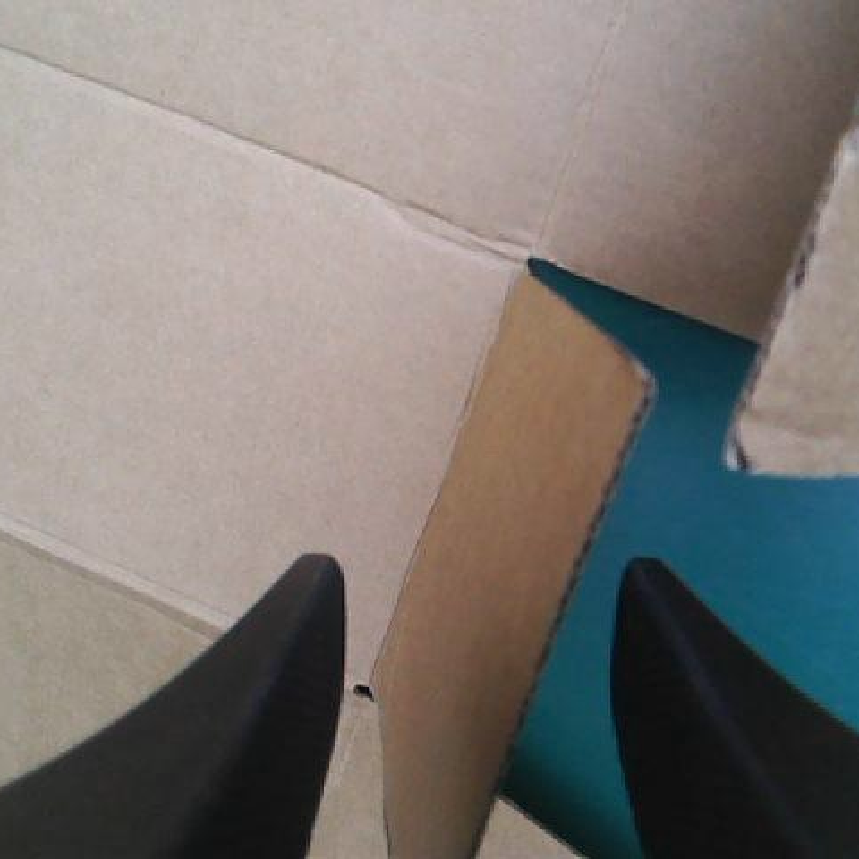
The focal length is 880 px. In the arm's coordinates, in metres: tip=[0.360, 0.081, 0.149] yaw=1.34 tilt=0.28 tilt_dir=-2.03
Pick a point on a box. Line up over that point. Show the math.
Box: pixel (222, 308)
Spot straight below the gripper: (560, 456)
Offset right in the image ≈ -0.074 m
Offset up in the image ≈ 0.027 m
Image right, in the arm's axes = (cos(yaw), sin(yaw)) = (cos(1.34), sin(1.34)) = (0.229, 0.973)
Image up, in the arm's axes = (-sin(yaw), cos(yaw)) = (-0.973, 0.229)
Move = offset right × image right + offset up × image up = -0.074 × (0.229, 0.973) + 0.027 × (-0.973, 0.229) = (-0.043, -0.066) m
Goal = tip + move = (0.360, 0.081) + (-0.043, -0.066) = (0.317, 0.015) m
Length of the move = √((-0.043)² + (-0.066)²) = 0.079 m
Lined up before the move (within 0.02 m)? 0.079 ≥ 0.02, so no
